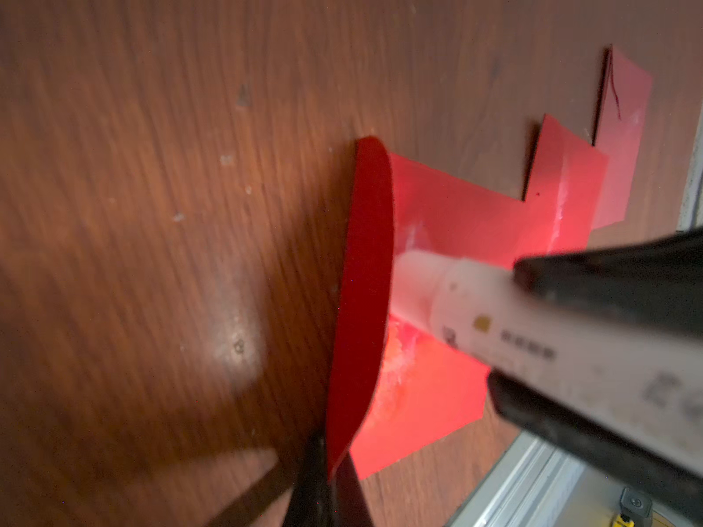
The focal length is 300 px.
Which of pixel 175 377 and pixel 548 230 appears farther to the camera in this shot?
pixel 548 230

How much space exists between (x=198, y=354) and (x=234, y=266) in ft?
0.070

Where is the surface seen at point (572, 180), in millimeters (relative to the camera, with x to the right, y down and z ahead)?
(130, -46, 189)

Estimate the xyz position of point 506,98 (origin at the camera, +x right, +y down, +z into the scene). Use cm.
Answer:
(6.6, -6.6, 13.6)

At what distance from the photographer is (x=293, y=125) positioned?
0.245ft

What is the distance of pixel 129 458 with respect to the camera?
0.060m

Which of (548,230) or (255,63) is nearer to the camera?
(255,63)

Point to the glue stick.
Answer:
(552,347)

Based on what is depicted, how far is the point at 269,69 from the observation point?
69 millimetres

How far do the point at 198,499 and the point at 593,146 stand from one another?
270 mm

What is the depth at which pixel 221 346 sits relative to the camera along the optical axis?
0.071m

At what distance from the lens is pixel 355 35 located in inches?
3.26

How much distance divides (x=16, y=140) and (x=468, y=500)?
0.237m

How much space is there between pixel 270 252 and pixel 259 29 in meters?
0.048

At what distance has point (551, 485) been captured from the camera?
0.891ft

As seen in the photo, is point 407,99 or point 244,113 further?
point 407,99

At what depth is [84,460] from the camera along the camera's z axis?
55 millimetres

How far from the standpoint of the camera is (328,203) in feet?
0.277
